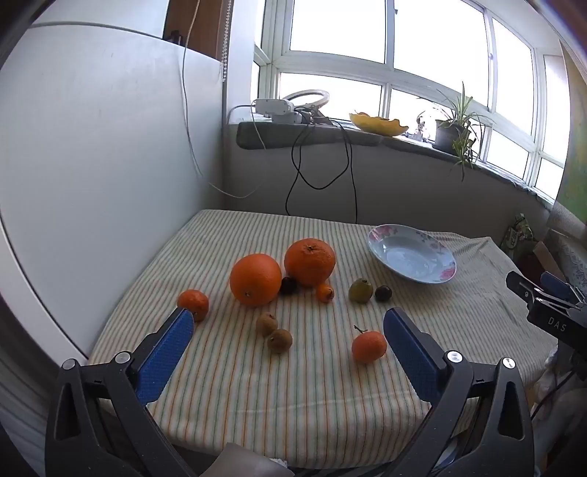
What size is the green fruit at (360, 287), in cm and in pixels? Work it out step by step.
True size ≈ 3.3 cm
Edges: (358, 302), (363, 278)
Size in the image = √((363 - 358)² + (302 - 278)²) = 25 px
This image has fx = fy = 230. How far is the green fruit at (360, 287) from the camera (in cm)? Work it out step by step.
Distance = focal length × true size / size in the image = 230 × 3.3 / 25 = 30.4 cm
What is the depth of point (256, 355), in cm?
21.9
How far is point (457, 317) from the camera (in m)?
0.260
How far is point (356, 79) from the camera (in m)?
1.059
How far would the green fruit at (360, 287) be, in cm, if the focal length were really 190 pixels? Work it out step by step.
Distance = focal length × true size / size in the image = 190 × 3.3 / 25 = 25.1 cm
